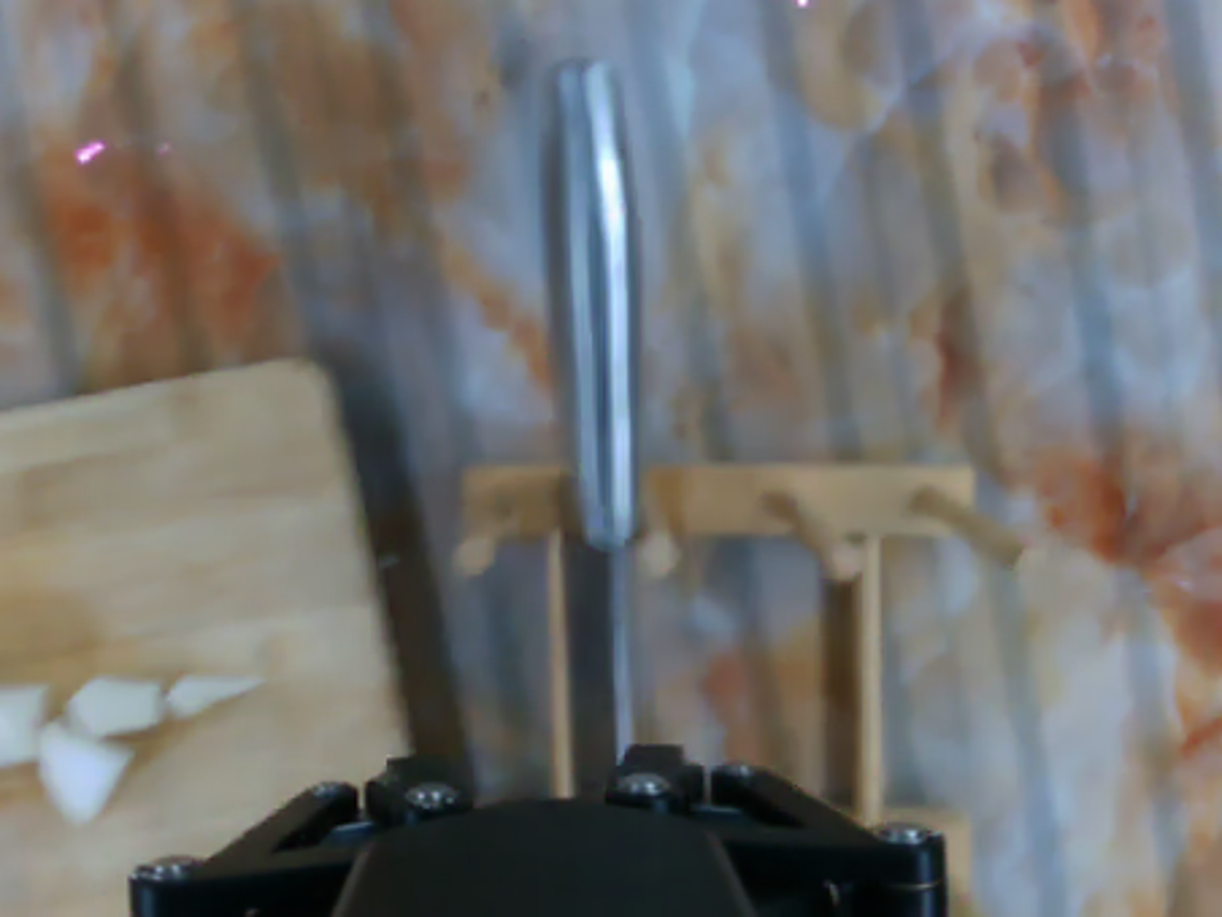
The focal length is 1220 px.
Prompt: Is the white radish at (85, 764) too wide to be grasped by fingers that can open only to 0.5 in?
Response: yes

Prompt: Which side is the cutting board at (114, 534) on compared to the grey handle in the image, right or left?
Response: left

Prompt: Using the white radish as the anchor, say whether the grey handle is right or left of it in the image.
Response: right

